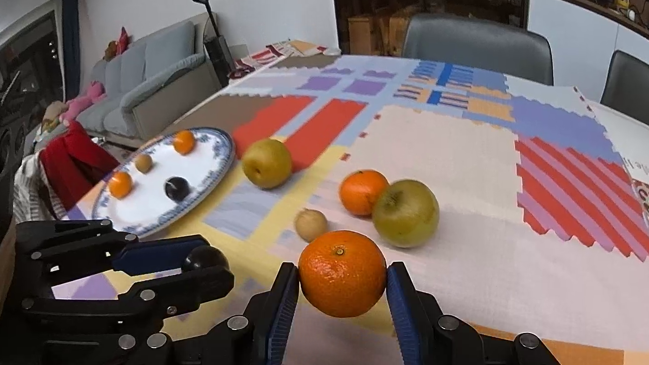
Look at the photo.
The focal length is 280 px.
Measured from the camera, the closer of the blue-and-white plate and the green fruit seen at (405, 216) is the green fruit.
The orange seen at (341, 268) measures 0.036 m across.
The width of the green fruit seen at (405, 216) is 0.047 m.
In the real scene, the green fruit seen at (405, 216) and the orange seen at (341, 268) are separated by 0.089 m, point to point.
